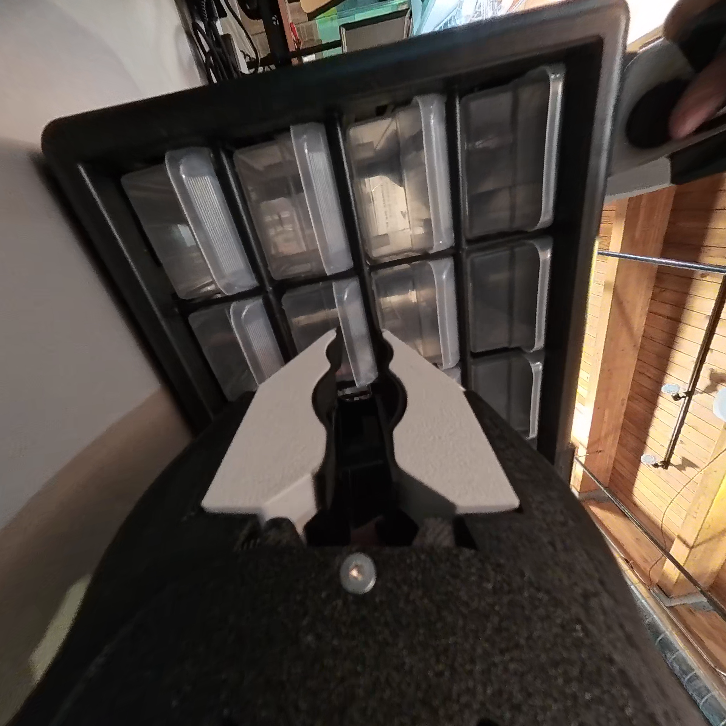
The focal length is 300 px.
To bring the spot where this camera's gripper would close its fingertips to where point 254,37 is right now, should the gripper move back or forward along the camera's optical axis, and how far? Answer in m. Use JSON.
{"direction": "forward", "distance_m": 2.549}

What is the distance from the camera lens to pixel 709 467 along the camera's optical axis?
7.514 feet

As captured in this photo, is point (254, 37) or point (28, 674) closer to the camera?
point (28, 674)

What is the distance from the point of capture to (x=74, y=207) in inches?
4.50

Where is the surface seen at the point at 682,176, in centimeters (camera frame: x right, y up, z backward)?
(15.6, 9.1, -14.9)

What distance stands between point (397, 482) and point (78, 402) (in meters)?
0.117

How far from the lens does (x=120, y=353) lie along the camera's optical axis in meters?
0.132

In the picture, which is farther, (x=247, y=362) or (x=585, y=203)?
(x=247, y=362)

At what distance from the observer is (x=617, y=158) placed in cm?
15.6

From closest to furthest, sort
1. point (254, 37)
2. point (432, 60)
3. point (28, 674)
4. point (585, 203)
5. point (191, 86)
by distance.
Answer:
point (28, 674), point (432, 60), point (585, 203), point (191, 86), point (254, 37)

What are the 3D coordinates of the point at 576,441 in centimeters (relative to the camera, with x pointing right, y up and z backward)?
(298.6, -109.9, -426.8)

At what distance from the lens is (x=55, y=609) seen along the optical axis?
0.090m

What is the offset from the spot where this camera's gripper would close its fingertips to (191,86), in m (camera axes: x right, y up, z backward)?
(-0.149, 0.227, -0.114)

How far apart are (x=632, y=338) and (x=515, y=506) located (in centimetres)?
407.0

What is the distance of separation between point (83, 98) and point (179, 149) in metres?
0.080

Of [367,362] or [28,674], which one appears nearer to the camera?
[28,674]

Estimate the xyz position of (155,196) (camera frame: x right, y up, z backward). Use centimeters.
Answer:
(-8.5, 6.8, -12.5)

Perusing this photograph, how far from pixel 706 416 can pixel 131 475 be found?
3982mm

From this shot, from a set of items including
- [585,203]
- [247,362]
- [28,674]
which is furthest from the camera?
[247,362]

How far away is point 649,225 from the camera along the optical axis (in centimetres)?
262.2

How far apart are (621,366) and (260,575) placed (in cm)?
421.5

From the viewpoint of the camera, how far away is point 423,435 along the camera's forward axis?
0.262ft

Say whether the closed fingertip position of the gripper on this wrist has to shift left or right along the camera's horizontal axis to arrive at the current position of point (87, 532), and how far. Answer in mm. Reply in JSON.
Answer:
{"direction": "left", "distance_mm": 93}

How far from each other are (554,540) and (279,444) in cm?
6.2

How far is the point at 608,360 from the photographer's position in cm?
320.8

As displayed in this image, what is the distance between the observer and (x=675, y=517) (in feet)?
10.206

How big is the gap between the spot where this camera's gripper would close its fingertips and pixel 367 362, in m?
0.017
